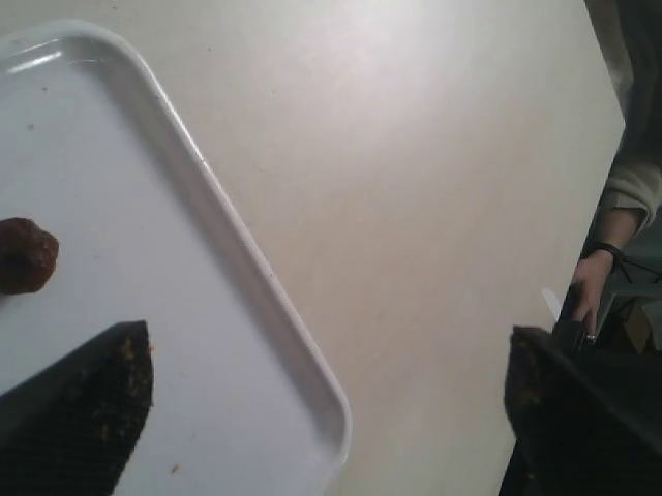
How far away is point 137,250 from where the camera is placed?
0.227 m

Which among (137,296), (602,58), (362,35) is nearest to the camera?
(137,296)

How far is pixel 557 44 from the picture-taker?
60.5 centimetres

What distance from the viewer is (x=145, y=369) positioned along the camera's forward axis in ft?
0.381

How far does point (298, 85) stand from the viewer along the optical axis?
0.308 meters

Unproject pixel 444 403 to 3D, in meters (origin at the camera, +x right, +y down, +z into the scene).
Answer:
(0.085, 0.132, 0.379)

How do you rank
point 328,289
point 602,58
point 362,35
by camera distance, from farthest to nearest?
point 602,58 → point 362,35 → point 328,289

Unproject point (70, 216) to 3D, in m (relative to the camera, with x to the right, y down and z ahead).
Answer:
(-0.106, -0.003, 0.210)

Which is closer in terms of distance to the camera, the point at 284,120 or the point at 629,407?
the point at 629,407

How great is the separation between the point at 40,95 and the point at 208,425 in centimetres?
16.2

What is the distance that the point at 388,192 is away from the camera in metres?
0.359

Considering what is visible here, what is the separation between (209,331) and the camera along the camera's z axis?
0.248m

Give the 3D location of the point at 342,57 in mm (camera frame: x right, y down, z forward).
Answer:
(9, -111, 339)

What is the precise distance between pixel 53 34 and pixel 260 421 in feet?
0.662

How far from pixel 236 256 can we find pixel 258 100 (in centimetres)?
9.0

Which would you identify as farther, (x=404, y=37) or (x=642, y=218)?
(x=642, y=218)

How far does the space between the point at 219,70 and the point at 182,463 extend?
0.633 ft

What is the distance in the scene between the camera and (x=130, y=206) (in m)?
0.227

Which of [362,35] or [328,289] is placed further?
[362,35]

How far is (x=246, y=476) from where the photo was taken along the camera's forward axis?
0.837 feet

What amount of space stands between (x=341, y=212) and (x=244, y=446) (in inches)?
5.73

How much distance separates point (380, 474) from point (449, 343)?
0.368ft

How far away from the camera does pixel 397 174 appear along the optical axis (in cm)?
36.9
